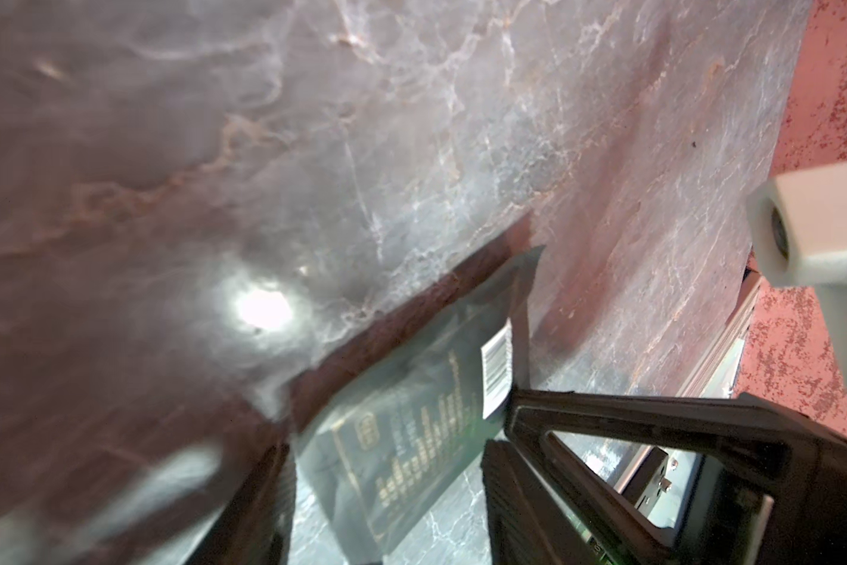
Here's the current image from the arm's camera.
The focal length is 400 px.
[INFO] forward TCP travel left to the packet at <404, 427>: 0.7 inches.
